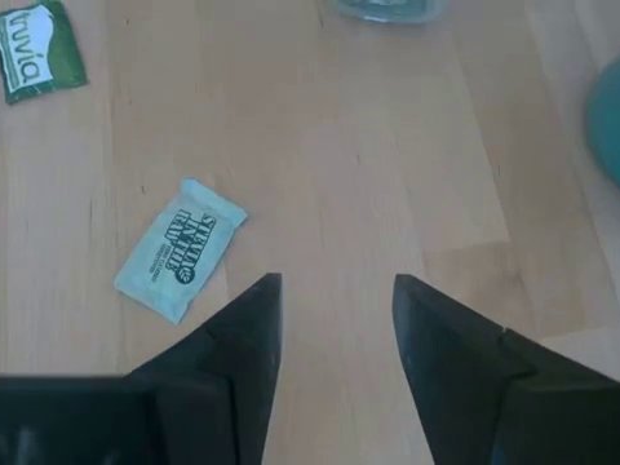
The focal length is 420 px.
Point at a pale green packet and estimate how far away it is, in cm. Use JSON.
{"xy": [169, 266], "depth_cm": 18.5}
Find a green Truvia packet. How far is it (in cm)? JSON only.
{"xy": [34, 40], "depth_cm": 20.7}
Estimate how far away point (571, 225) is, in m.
0.212
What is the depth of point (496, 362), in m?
0.062
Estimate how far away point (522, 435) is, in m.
0.055
